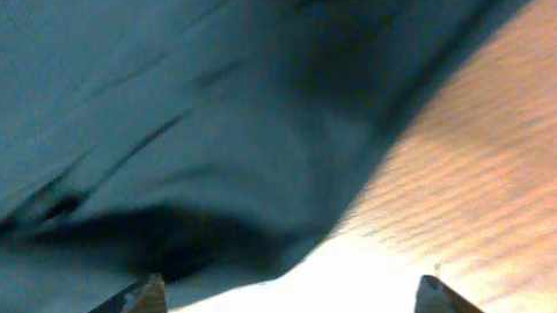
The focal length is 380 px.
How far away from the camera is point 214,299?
21.3cm

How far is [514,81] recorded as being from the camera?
7.15 inches

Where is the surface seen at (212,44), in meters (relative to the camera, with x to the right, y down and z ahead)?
(-0.036, -0.061, 0.210)

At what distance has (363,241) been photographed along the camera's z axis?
197 mm

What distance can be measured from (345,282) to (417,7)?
147 mm

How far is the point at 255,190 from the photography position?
8.10 inches

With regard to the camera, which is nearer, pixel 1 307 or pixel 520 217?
pixel 520 217

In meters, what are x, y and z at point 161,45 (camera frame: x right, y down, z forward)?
(-0.066, -0.063, 0.217)

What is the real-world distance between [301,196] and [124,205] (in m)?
0.105

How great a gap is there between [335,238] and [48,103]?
0.188 metres

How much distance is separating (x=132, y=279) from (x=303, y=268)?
0.104m

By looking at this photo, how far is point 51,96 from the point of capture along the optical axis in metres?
0.230

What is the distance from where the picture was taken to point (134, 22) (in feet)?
0.719

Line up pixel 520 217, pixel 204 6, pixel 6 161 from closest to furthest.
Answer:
1. pixel 520 217
2. pixel 204 6
3. pixel 6 161

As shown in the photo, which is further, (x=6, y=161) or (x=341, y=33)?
(x=6, y=161)

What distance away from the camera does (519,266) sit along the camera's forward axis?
18.2cm

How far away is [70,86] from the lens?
22.7 centimetres

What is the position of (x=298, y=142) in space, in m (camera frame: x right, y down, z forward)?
(0.011, -0.008, 0.202)

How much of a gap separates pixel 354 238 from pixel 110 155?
0.149 meters

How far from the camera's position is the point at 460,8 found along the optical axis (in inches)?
7.30

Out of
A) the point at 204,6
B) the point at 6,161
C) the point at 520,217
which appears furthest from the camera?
the point at 6,161

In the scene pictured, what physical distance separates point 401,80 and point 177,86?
0.122 metres

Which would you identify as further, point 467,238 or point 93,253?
point 93,253
